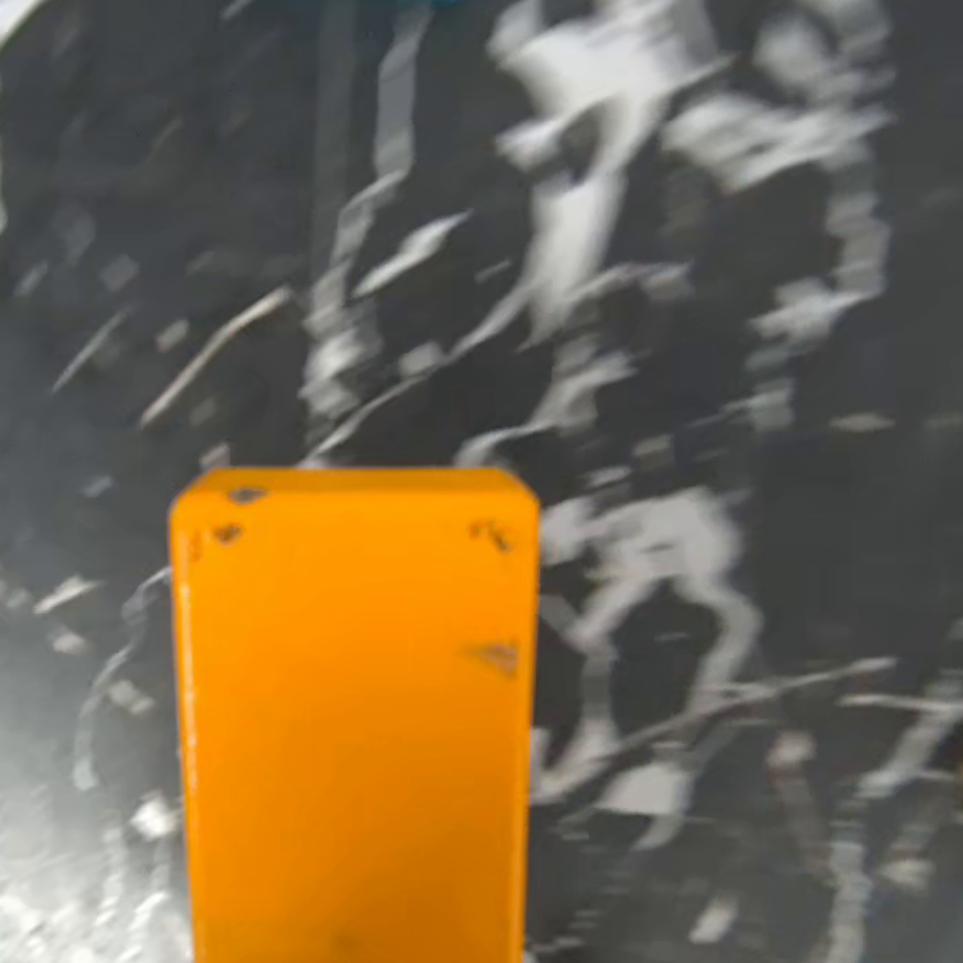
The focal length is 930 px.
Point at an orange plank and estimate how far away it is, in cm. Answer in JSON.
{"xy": [356, 584], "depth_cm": 6.6}
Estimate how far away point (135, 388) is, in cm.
11.0
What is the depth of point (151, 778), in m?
0.117
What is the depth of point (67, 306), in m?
0.108
